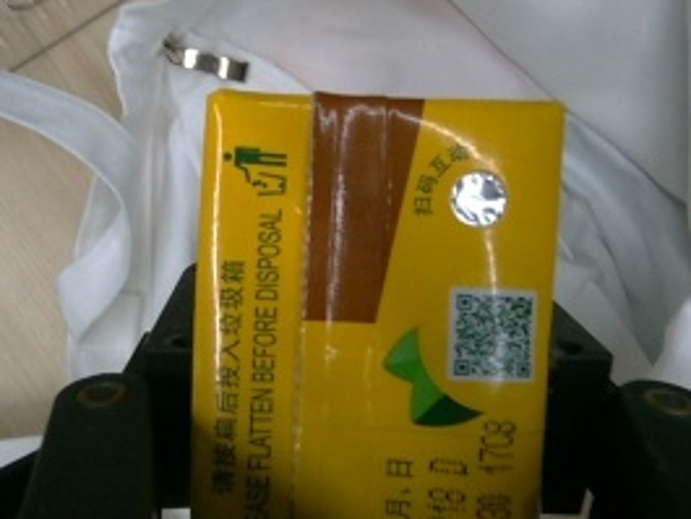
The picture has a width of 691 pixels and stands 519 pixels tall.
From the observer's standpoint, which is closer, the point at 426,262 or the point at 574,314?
the point at 426,262

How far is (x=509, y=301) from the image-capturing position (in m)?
0.070

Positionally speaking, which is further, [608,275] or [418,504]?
[608,275]

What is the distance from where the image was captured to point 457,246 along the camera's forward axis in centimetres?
6.9

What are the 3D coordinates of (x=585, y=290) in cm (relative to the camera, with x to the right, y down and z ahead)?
(9.8, 1.3, 24.3)

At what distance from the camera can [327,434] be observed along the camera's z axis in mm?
70

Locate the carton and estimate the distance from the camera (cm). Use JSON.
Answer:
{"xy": [382, 319], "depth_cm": 6.9}

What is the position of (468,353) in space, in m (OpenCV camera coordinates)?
(0.015, 0.011, 0.070)

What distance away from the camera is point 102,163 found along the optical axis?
0.174 meters

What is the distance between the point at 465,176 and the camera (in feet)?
0.225

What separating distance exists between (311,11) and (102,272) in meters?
0.127

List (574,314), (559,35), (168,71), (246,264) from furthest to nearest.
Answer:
1. (574,314)
2. (168,71)
3. (559,35)
4. (246,264)

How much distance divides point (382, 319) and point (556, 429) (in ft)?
0.101

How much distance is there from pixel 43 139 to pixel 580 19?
205 mm

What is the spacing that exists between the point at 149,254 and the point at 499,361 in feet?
0.592

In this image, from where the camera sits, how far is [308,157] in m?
0.067

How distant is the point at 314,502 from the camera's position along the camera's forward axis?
2.75 inches

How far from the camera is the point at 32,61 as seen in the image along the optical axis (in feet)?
0.727
